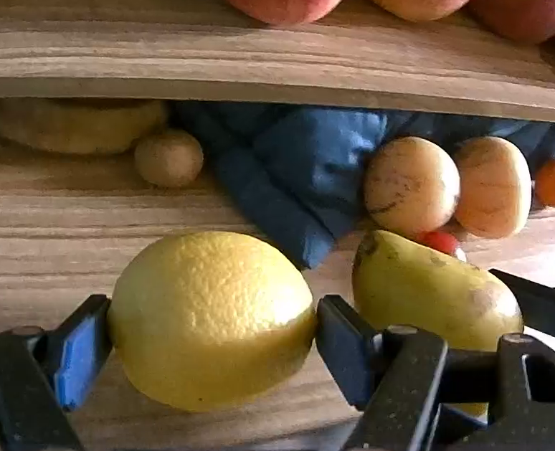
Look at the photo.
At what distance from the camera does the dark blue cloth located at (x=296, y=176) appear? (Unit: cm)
23.2 cm
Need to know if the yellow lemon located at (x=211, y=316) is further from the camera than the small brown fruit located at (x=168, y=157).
No
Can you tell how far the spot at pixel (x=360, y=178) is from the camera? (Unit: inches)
9.7 in
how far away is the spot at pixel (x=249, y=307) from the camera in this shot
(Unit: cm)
13.0 cm
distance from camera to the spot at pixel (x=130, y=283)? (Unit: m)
0.134 m
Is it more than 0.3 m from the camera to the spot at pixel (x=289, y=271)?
No
